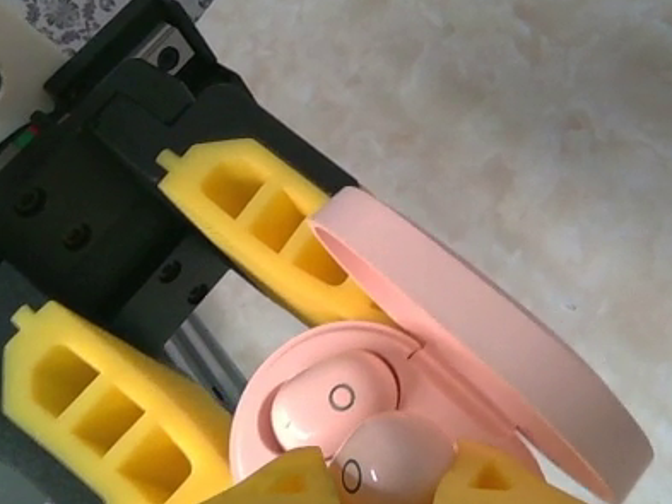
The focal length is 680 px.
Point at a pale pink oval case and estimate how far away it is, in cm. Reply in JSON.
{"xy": [510, 364], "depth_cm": 8.6}
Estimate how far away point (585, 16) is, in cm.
41.7
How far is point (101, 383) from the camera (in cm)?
11.8
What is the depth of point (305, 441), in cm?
10.8
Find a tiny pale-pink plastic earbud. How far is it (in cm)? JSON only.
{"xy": [392, 462], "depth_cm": 8.0}
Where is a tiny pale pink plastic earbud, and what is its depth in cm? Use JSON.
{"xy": [320, 405], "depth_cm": 10.9}
